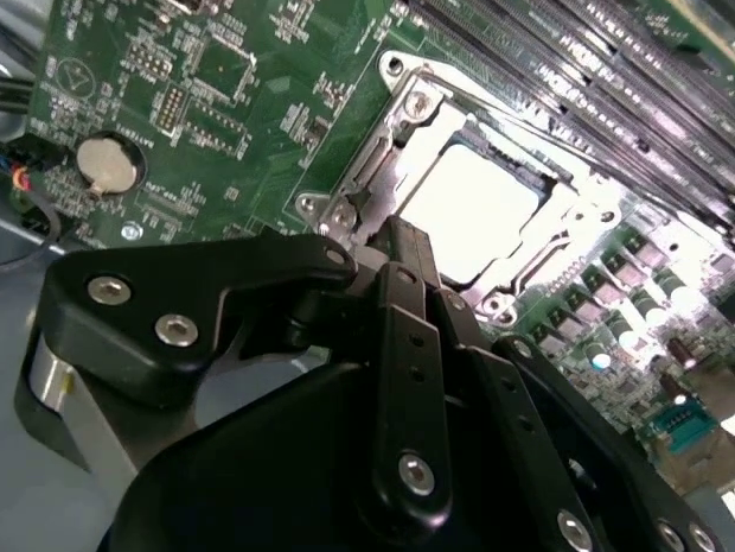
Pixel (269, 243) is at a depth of eleven centimetres.
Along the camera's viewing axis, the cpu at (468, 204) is sixteen centimetres out.
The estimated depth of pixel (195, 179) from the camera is seventeen centimetres.
